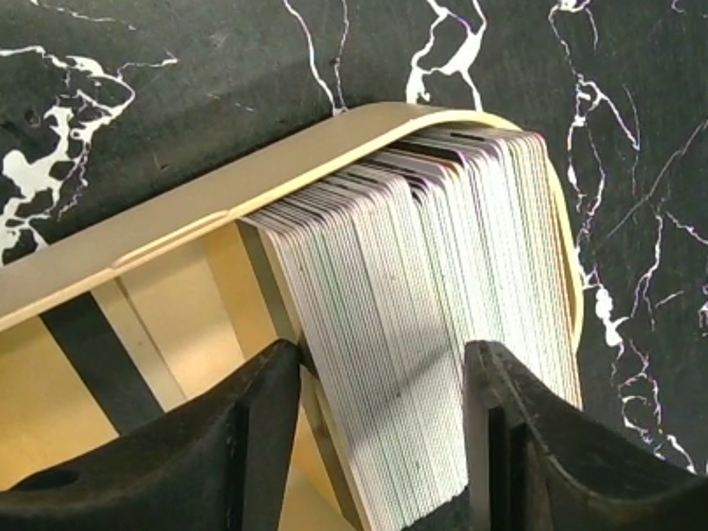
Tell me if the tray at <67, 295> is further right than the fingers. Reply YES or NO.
NO
